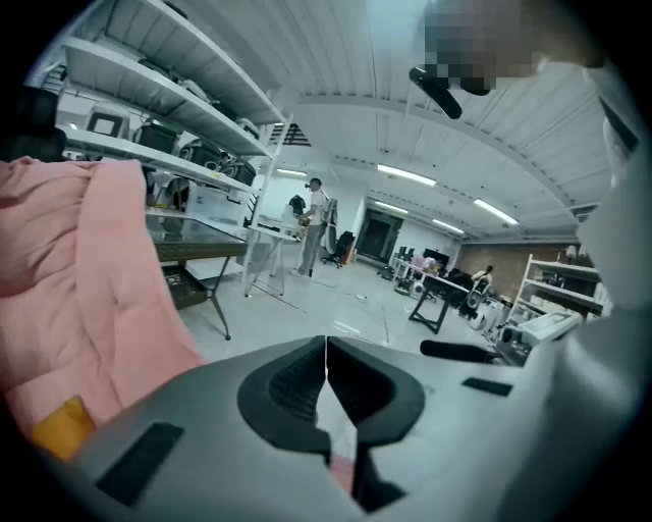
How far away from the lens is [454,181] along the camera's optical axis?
269.9 centimetres

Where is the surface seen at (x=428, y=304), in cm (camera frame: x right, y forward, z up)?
(263.5, 343.5, -108.3)

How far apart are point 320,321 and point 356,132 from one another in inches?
133.99

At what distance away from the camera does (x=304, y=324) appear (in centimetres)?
133.6

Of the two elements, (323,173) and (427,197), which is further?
(323,173)

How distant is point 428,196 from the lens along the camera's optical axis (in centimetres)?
399.3

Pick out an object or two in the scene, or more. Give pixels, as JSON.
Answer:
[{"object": "pillow", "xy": [61, 427]}]

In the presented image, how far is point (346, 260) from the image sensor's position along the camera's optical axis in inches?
198.44

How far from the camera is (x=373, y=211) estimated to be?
5359 millimetres

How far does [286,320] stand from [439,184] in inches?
175.69

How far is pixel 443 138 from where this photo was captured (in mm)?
1715

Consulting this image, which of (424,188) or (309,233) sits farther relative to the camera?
(424,188)

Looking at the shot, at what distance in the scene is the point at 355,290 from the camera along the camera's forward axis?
284.8 centimetres

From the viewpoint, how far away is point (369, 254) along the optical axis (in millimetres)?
5474

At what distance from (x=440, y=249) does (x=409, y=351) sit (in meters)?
4.94

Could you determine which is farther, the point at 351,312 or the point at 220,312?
the point at 351,312

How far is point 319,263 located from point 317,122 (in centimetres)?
331.6

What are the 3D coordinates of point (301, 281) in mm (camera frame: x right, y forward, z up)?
(-377, 2387, -314)
